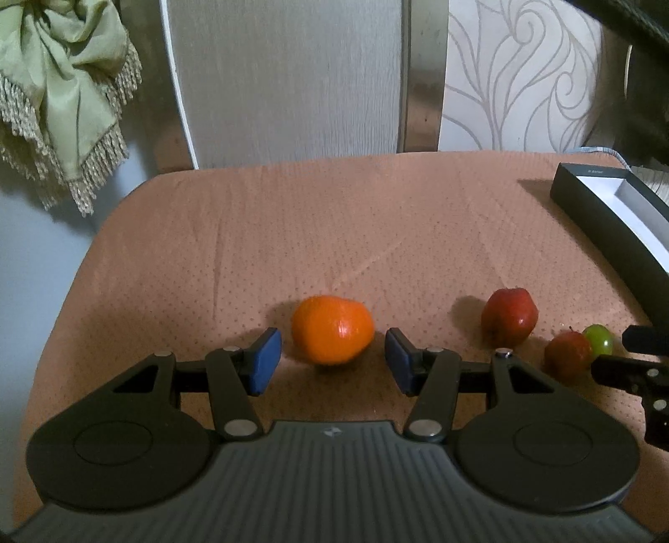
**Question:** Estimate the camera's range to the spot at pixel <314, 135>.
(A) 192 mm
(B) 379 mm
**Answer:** B

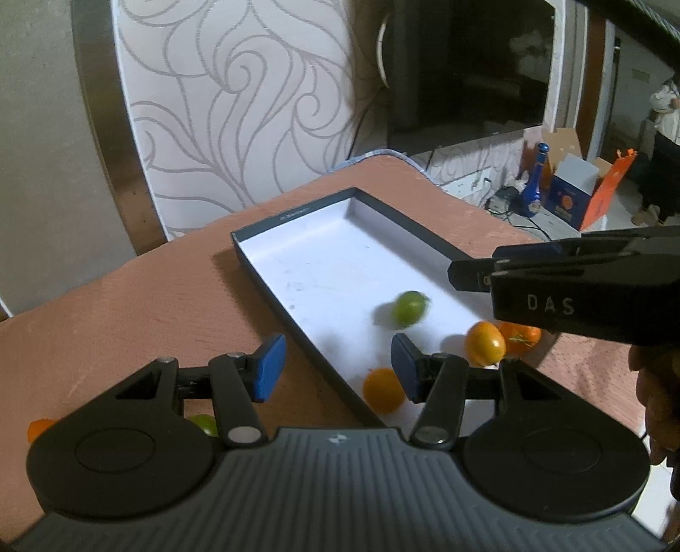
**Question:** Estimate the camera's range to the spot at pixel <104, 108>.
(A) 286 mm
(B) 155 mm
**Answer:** A

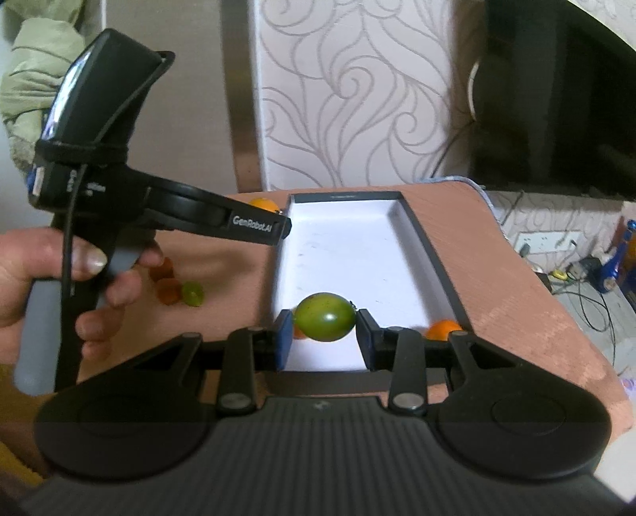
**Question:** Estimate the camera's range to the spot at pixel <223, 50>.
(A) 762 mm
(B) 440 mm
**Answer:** B

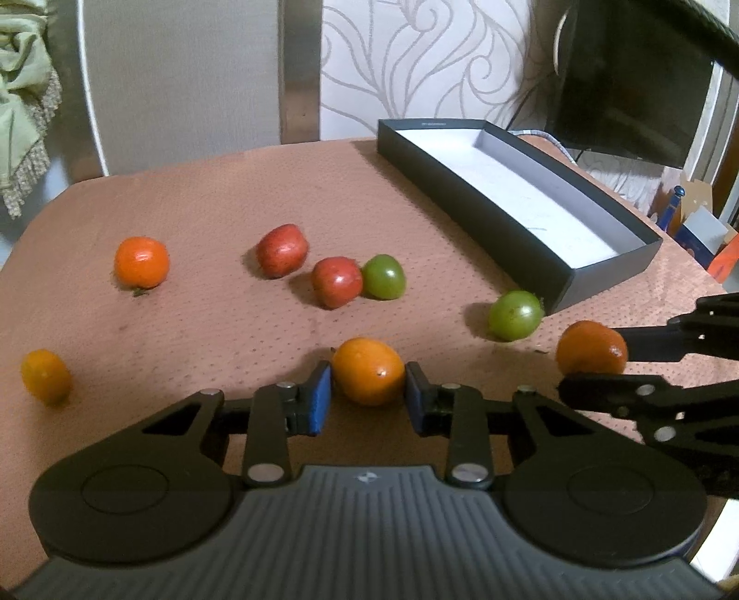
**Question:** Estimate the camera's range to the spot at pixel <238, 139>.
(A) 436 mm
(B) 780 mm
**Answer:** A

